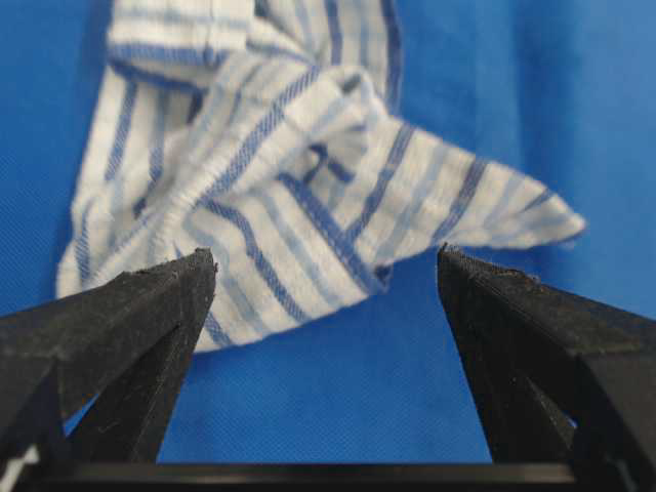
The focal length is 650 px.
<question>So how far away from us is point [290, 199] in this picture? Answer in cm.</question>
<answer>23.7 centimetres</answer>
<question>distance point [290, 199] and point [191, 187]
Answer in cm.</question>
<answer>4.0 centimetres</answer>
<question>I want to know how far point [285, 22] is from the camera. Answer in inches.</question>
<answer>11.0 inches</answer>
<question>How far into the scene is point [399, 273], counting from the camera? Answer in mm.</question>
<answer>259 millimetres</answer>
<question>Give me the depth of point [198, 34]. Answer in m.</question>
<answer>0.255 metres</answer>
